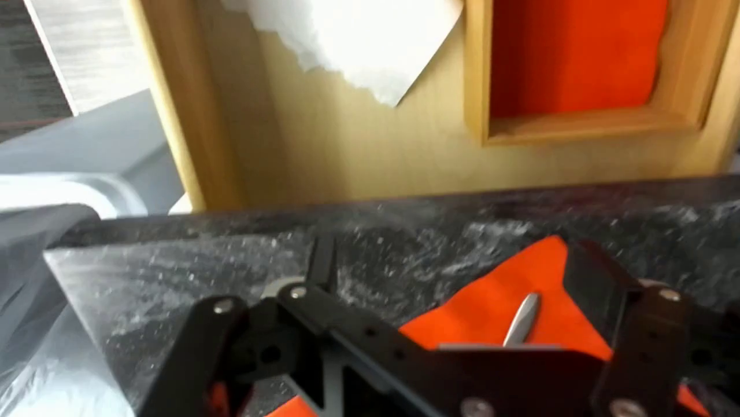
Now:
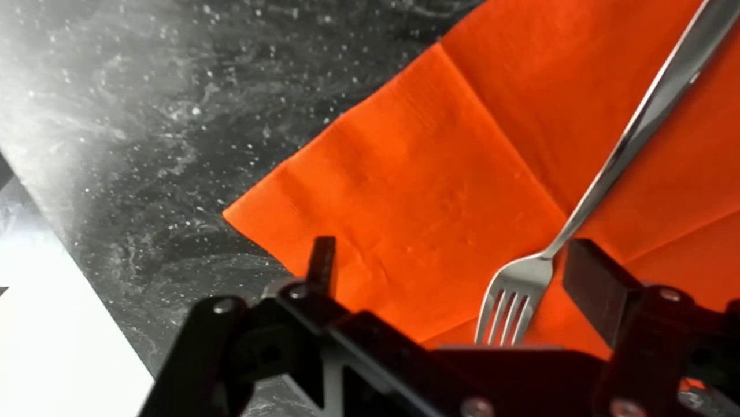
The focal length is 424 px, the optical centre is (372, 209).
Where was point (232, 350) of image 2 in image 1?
on the gripper
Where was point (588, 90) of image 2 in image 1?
hidden
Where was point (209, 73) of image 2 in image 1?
hidden
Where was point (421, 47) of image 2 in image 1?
hidden
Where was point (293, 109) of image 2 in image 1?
hidden
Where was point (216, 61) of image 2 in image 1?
hidden
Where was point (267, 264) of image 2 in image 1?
out of view
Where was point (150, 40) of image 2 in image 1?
hidden
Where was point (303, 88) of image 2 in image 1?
hidden
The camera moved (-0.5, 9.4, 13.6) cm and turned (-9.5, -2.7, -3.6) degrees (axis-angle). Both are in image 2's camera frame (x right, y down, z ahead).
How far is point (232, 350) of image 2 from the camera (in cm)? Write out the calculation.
Same point in image 1: it moves with the camera, so can't triangulate
Depth by eye ≈ 9.3 cm
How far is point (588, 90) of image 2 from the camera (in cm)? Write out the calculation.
Same point in image 1: hidden, so can't triangulate
Depth by eye ≈ 14.6 cm
